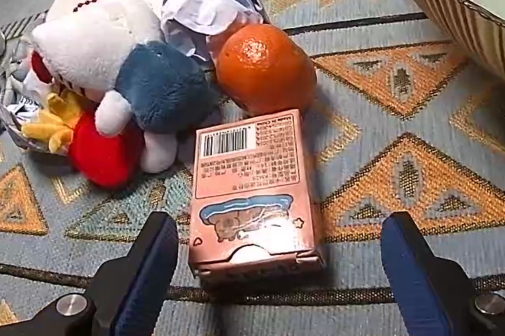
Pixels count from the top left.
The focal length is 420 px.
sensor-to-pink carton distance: 13.0 cm
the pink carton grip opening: 4.0 cm
